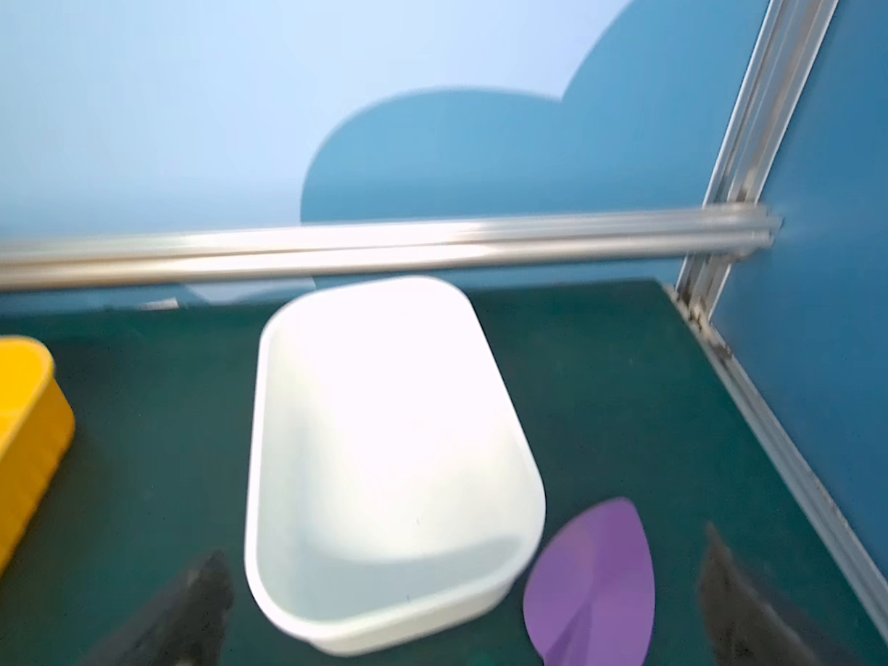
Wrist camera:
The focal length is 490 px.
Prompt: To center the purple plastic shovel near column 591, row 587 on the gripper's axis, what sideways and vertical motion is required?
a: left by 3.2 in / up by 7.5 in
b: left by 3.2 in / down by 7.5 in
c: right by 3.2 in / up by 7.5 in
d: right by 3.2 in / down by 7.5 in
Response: d

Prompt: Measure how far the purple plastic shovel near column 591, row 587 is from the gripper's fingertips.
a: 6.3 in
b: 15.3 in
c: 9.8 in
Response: c

